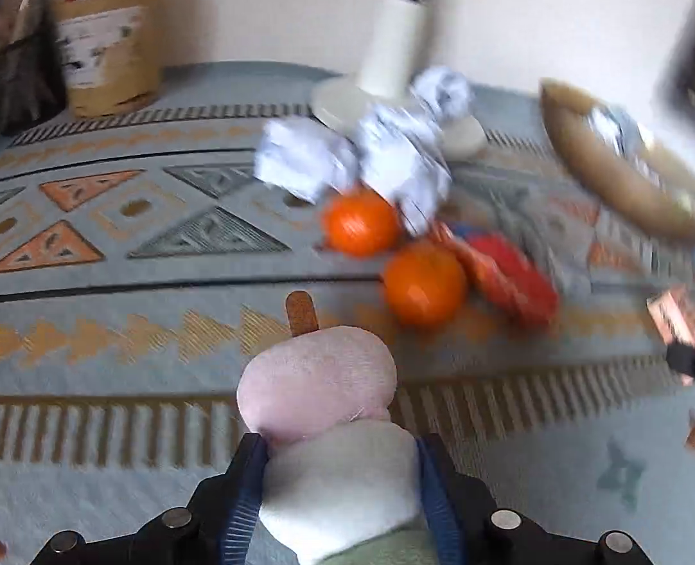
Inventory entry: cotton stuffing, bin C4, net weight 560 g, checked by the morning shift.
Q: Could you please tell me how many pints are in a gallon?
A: There are eight pints in a gallon.
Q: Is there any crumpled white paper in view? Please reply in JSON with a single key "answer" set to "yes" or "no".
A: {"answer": "yes"}
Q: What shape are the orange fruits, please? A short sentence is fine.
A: The orange fruits are round.
Q: distance the point at (54, 363) and the spot at pixel (246, 515)
Answer in a sentence.
A: The segment joining the point at (54, 363) and the spot at pixel (246, 515) has a length of 12.2 centimetres.
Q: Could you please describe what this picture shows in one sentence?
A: A gripper holds a soft pink, white and green toy with a brown stem above a patterned cloth, with two orange fruits, crumpled white paper and other items further back.
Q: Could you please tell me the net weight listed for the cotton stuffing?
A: 560 g
Q: Give me the range from the camera to the spot at pixel (487, 448). Answer in a sentence.
A: The photo places the spot at pixel (487, 448) at a depth of 14.8 centimetres.
Q: Where along the depth axis is the spot at pixel (672, 303), counting from the camera? Answer in a sentence.
A: The camera sees the spot at pixel (672, 303) at a depth of 16.9 centimetres.
Q: does the point at (54, 363) sit closer to the lens than the spot at pixel (246, 515) does
Write 1 for yes and 0 for no.
A: 0
